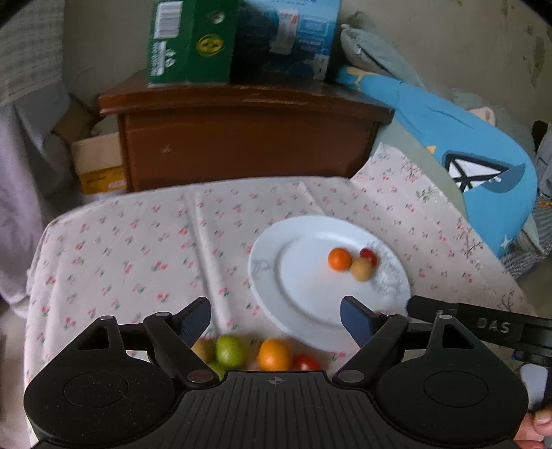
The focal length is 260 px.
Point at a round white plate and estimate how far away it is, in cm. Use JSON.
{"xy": [286, 300], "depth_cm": 26.5}
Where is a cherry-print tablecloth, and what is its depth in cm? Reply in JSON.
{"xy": [137, 241], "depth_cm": 29.9}
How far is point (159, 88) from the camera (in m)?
0.272
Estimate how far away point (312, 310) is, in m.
0.265
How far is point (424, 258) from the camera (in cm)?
36.5
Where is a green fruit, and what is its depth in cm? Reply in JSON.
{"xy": [229, 350], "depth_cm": 20.1}
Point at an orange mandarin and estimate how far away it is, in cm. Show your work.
Pixel: (340, 259)
Opposite edges: (327, 255), (351, 263)
Apparent size = √((351 - 327)² + (263 - 255)²) = 25 px
Physical size ≈ 3.1 cm
Distance = focal length × physical size / apparent size = 260 × 3.1 / 25 = 32.2 cm
